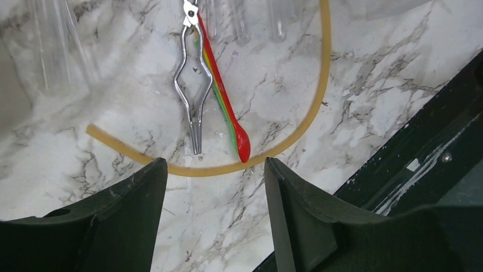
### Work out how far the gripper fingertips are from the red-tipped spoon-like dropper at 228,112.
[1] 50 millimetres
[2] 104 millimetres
2

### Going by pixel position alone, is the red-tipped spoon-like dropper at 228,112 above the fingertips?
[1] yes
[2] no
1

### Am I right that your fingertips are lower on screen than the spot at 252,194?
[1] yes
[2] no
2

